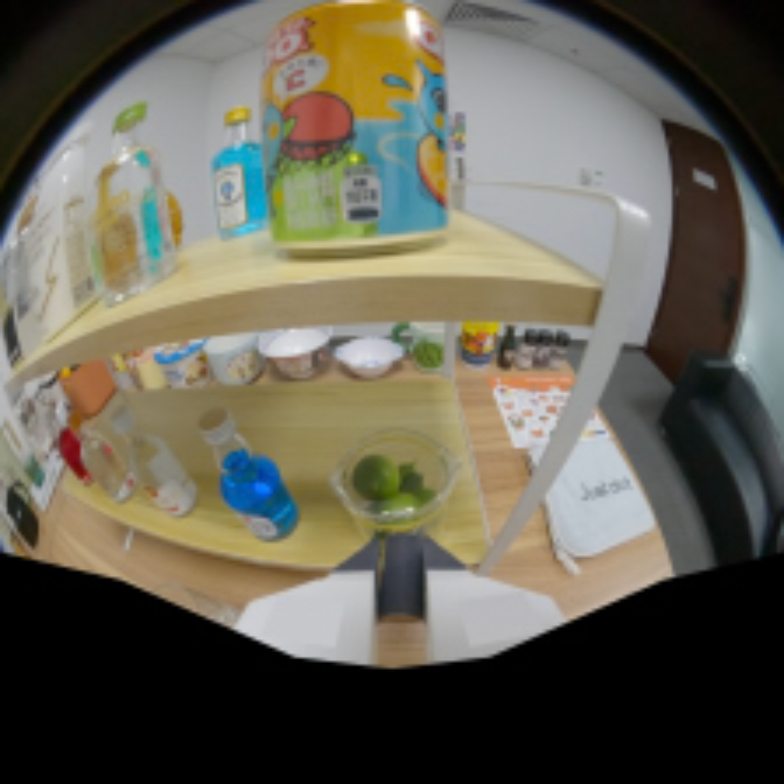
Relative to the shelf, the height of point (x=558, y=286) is 168 mm.
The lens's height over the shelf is 187 mm.
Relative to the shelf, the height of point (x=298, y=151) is 199 mm.
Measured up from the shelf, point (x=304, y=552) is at 0 mm.
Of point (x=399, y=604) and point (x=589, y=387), point (x=589, y=387) is higher.
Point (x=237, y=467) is 69 mm above the shelf.
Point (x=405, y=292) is 165 mm above the shelf.
